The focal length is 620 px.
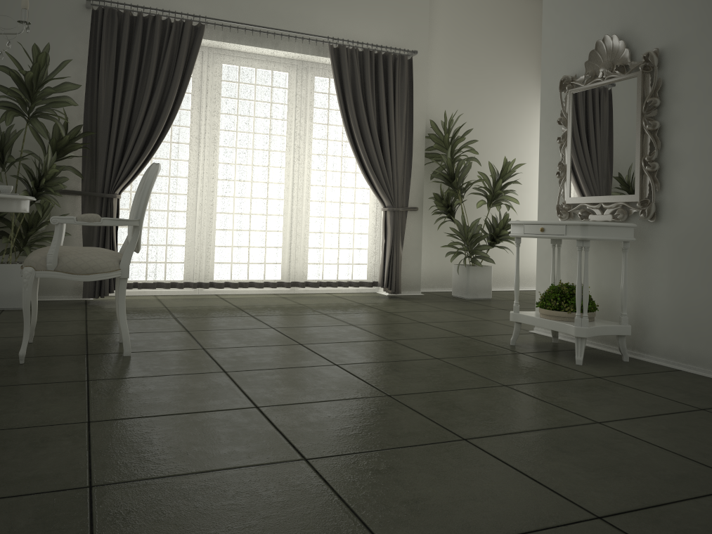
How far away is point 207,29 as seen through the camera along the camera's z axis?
577cm

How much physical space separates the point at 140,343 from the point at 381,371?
4.86 feet

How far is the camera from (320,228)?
6344 mm

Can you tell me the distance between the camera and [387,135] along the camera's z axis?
252 inches

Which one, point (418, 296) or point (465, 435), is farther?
point (418, 296)

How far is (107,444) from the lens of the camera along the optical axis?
2.07 m

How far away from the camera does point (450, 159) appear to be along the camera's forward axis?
6.42 m

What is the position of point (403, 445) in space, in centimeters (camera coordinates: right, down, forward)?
(16, 60, 215)

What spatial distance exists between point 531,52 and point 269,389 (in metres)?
6.51

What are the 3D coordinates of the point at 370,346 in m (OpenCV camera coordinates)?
(0.09, 0.48, 3.86)

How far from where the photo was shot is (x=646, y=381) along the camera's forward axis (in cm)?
320

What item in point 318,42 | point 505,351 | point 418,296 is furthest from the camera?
point 418,296

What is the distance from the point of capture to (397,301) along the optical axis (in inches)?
246

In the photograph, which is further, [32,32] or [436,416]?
[32,32]

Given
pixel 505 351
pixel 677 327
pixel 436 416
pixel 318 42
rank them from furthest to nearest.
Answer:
pixel 318 42 → pixel 505 351 → pixel 677 327 → pixel 436 416

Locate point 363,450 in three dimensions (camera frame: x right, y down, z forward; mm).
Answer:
(23, 595, 2095)

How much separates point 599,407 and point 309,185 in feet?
13.6

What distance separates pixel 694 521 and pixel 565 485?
33 cm

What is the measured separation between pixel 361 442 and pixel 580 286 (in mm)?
1908

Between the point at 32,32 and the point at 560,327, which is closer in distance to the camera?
the point at 560,327

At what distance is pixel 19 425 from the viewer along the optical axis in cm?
222

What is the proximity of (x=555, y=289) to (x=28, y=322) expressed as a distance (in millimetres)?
2941

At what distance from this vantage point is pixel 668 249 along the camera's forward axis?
357 centimetres
